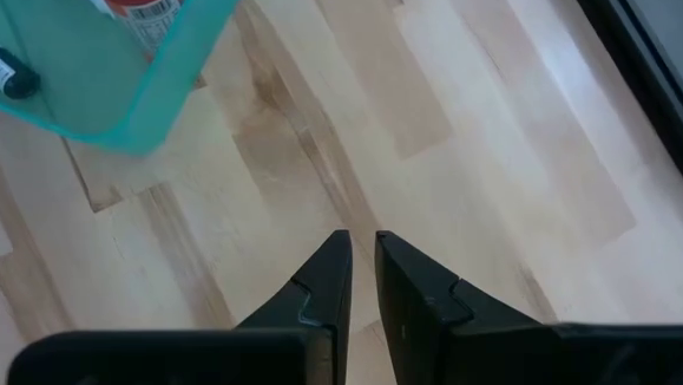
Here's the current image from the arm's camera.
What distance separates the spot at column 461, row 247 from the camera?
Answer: I'd estimate 9.6 inches.
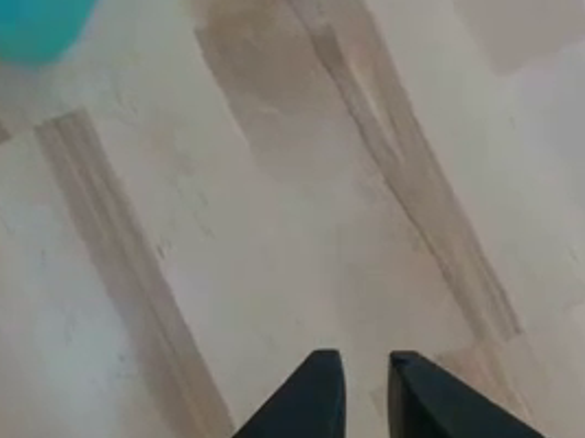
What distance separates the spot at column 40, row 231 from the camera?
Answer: I'd estimate 9.4 inches.
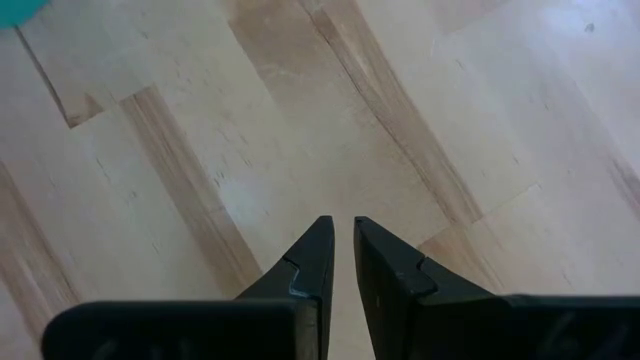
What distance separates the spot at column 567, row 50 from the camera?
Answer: I'd estimate 6.3 inches.
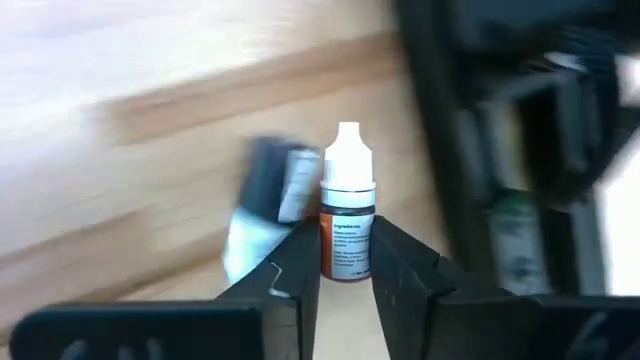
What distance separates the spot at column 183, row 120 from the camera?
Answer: I'd estimate 3.6 inches.
